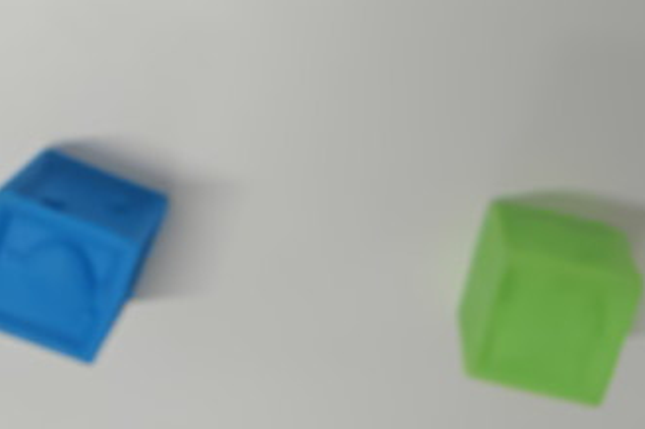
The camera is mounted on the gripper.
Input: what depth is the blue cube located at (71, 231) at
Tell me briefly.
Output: Close to 36.4 centimeters.
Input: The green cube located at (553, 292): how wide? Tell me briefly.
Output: Just about 6.5 centimeters.
